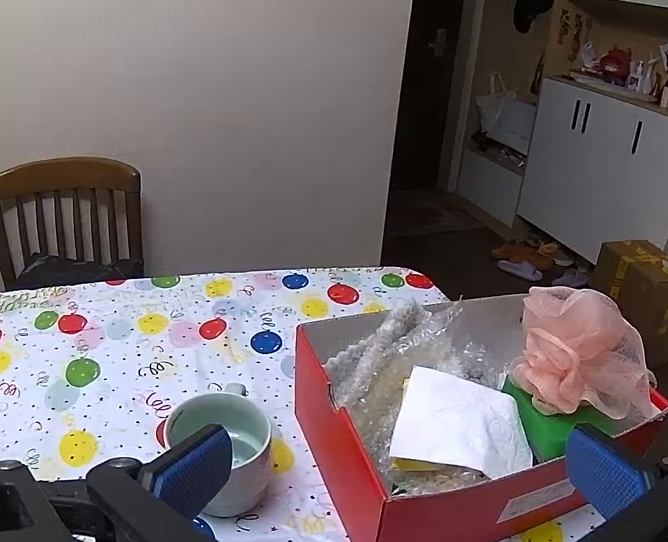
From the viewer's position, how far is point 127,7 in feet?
3.430

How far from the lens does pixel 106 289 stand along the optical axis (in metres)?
0.673

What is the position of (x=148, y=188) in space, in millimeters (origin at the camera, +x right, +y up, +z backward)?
(-476, 212, -1268)

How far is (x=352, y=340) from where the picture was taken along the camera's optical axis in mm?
476

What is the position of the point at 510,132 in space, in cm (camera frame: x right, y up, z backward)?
(97.8, 79.6, -275.5)

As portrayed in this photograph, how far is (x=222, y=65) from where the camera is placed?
1.192 m

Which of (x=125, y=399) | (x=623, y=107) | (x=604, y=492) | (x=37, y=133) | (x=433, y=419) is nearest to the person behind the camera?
(x=604, y=492)

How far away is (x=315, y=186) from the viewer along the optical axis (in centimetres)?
142.2

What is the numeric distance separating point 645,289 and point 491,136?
61.97 inches

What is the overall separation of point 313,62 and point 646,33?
1789 millimetres

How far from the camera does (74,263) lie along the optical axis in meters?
1.199

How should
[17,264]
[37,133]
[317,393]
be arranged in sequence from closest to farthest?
[317,393] → [37,133] → [17,264]

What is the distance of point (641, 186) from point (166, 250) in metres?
1.776

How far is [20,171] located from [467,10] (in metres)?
2.599

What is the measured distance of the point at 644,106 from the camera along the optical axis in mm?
1795

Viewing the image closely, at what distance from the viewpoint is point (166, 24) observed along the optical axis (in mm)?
1098

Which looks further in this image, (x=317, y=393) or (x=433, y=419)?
(x=317, y=393)

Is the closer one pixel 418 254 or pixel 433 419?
pixel 433 419

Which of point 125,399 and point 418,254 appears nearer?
point 125,399

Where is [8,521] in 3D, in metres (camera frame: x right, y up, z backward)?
(-0.063, -0.044, -0.075)

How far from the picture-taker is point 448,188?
3.205 m

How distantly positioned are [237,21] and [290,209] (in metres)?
0.531

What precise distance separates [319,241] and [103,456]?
1.126 metres
